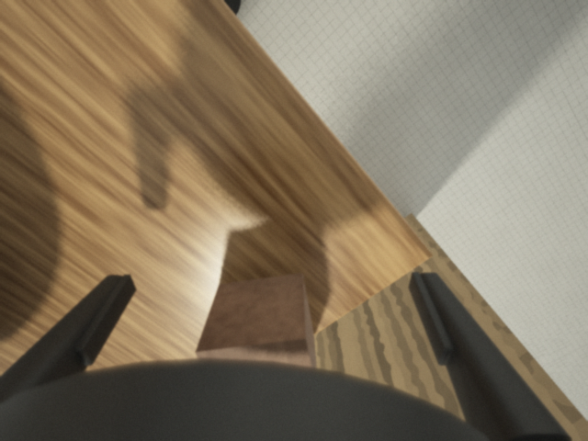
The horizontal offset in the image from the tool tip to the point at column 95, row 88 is 54 millimeters to the left.
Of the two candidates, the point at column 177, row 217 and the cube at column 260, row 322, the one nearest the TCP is the cube at column 260, row 322.
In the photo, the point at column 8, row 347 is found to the left of the gripper.
